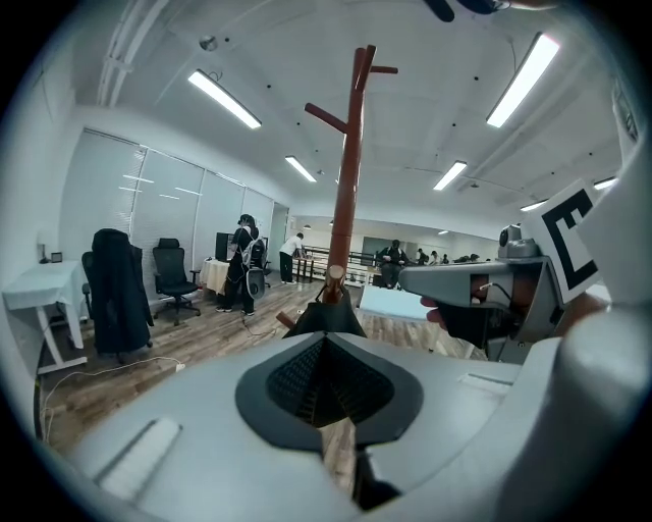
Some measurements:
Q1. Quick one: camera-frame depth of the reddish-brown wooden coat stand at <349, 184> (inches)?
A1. 8.7

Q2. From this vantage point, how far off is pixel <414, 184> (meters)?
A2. 3.894

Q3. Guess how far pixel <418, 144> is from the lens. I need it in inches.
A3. 100.8

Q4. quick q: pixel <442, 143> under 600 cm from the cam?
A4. yes

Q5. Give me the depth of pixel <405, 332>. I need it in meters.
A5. 2.189

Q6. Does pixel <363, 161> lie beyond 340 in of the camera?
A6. no

